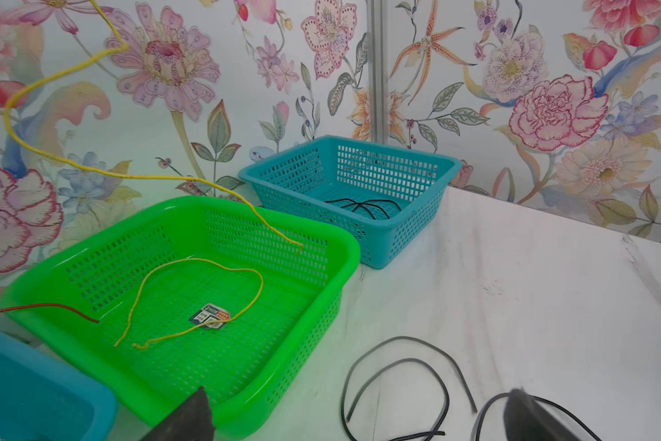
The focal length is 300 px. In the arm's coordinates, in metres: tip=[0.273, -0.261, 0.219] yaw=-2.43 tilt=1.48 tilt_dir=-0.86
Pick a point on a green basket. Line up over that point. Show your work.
Green basket: at (245, 360)
Going straight down, the gripper lands: below the picture
Gap right in the picture ≈ -0.143 m
Gap up in the picture ≈ 0.174 m
Picture right, in the arm's axes = (cos(yaw), sin(yaw)) = (cos(-2.43), sin(-2.43)) = (-0.757, -0.653)
Picture up, in the arm's axes = (-sin(yaw), cos(yaw)) = (0.653, -0.757)
Move = gap right × picture right + gap up × picture up = -0.143 × (-0.757, -0.653) + 0.174 × (0.653, -0.757) = (0.222, -0.038) m
Target = tip + move = (0.273, -0.261) + (0.222, -0.038) = (0.495, -0.299) m
Length of the move = √(0.222² + (-0.038)²) = 0.225 m
Lined up before moving (within 0.02 m)? 0.225 ≥ 0.02, so no
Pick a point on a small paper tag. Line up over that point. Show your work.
Small paper tag: at (212, 312)
Going straight down, the gripper lands: below the picture
Gap right in the picture ≈ -0.212 m
Gap up in the picture ≈ 0.247 m
Picture right, in the arm's axes = (cos(yaw), sin(yaw)) = (cos(-2.43), sin(-2.43)) = (-0.757, -0.653)
Picture up, in the arm's axes = (-sin(yaw), cos(yaw)) = (0.653, -0.757)
Move = gap right × picture right + gap up × picture up = -0.212 × (-0.757, -0.653) + 0.247 × (0.653, -0.757) = (0.322, -0.049) m
Target = tip + move = (0.273, -0.261) + (0.322, -0.049) = (0.595, -0.310) m
Length of the move = √(0.322² + (-0.049)²) = 0.326 m
Lined up before moving (within 0.02 m)? 0.326 ≥ 0.02, so no
